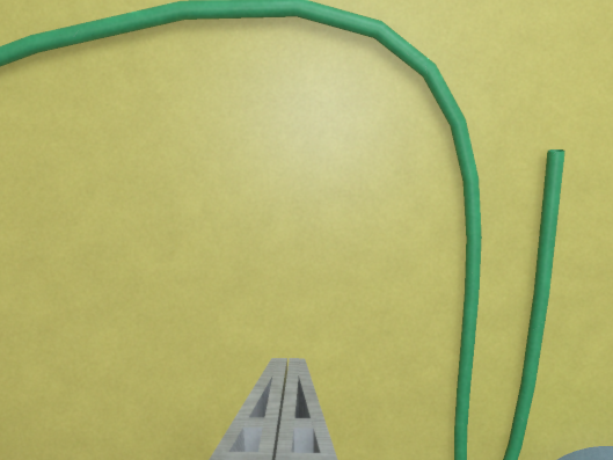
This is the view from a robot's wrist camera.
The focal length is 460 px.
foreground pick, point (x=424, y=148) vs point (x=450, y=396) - Point (x=424, y=148).
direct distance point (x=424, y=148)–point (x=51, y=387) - 8 in.
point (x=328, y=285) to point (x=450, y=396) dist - 3 in.
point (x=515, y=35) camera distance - 7 in.
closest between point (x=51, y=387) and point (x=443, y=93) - Point (x=443, y=93).
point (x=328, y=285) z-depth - 8 in.
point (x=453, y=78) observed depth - 7 in.
